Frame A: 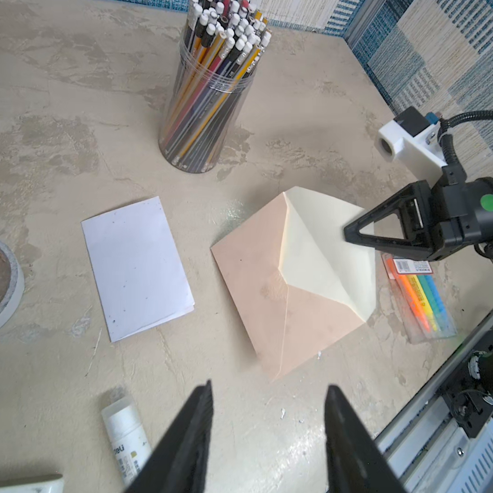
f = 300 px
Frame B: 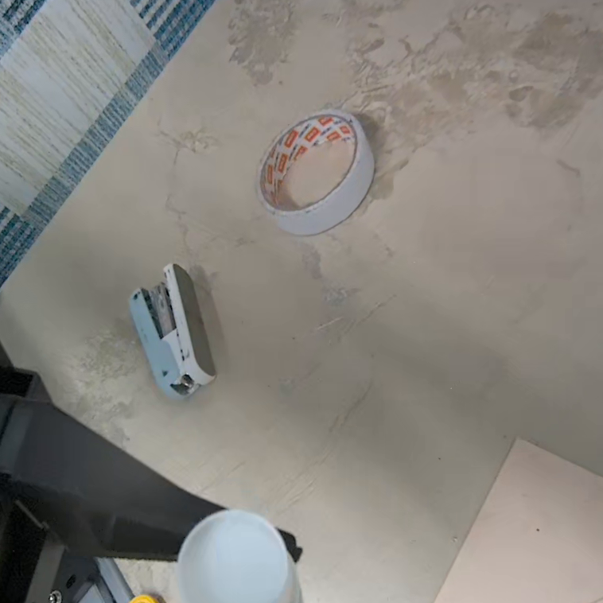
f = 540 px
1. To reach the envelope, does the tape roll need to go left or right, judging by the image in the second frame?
Right.
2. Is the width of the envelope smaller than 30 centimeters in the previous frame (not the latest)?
Yep.
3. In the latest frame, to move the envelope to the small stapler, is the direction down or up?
Up.
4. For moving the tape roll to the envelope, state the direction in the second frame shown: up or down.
Down.
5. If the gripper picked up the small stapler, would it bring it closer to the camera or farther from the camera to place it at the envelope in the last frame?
Closer.
